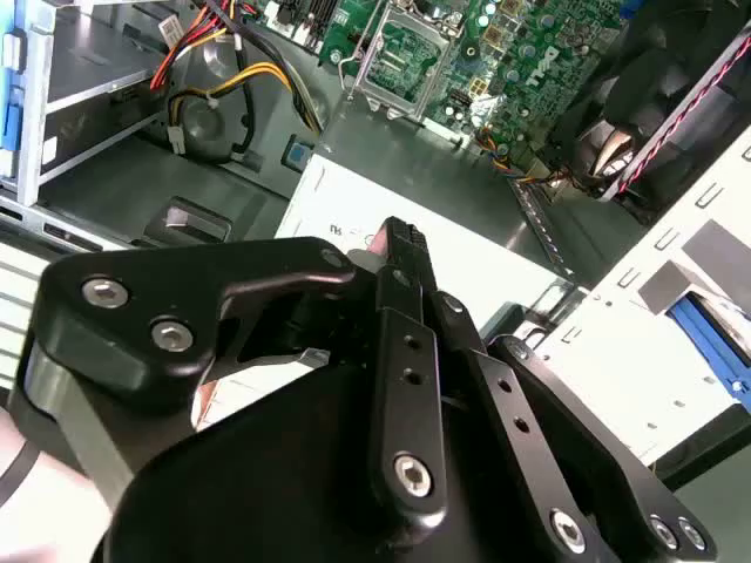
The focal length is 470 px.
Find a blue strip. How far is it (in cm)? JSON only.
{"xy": [706, 338], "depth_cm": 33.2}
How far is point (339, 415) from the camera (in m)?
0.079
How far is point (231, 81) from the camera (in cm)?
26.3
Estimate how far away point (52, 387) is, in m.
0.071
